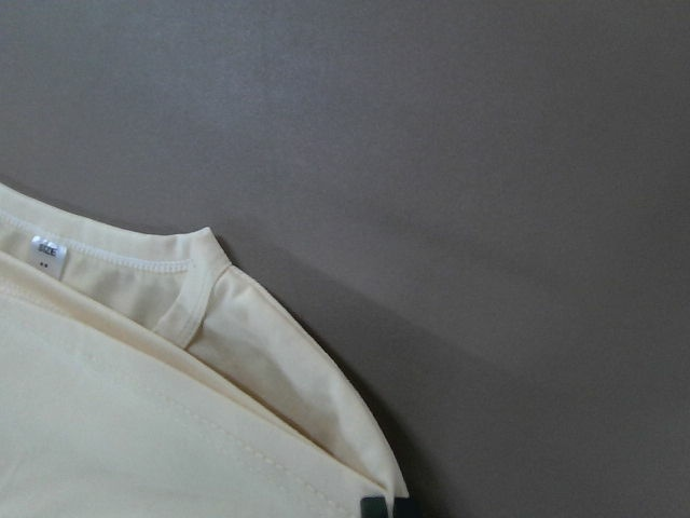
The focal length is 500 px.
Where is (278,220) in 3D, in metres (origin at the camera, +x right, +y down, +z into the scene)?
(-0.028, -0.015, 0.206)

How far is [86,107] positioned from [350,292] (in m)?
0.153

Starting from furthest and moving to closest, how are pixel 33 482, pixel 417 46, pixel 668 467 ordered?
pixel 33 482 → pixel 417 46 → pixel 668 467

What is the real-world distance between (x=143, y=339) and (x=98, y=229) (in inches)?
2.19

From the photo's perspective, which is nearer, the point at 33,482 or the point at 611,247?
the point at 611,247

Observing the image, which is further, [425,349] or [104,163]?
[104,163]

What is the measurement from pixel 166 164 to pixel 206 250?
45 millimetres

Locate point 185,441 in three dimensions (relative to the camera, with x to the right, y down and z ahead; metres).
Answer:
(-0.062, 0.072, 0.194)

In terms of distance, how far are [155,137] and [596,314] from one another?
0.194 metres

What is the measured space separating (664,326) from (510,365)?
0.053 metres

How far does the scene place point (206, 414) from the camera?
0.626ft

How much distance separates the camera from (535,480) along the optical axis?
0.176m

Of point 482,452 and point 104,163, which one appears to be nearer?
point 482,452

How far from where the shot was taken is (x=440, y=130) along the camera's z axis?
192 mm

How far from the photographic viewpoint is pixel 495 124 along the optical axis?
18.7cm

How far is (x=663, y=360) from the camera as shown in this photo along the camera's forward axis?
16.9cm

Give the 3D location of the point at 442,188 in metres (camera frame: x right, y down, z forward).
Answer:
(0.037, -0.026, 0.190)

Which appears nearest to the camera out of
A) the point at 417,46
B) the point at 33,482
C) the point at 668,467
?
the point at 668,467

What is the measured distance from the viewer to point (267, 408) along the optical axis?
0.626 ft

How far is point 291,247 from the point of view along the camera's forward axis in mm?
203

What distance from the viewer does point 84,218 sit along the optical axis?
223mm

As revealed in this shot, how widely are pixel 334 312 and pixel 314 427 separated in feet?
0.144

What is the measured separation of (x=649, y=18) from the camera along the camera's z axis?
176mm
